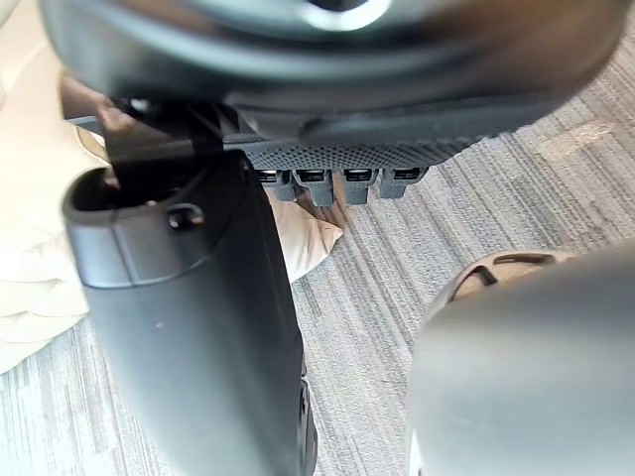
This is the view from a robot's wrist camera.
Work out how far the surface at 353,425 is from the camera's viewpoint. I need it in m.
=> 0.560 m
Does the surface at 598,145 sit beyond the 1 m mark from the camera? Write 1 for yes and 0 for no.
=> 0
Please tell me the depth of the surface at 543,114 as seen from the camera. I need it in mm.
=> 55 mm
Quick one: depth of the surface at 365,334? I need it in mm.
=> 579 mm
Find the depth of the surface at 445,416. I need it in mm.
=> 75 mm
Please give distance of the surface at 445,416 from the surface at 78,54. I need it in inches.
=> 4.0 in
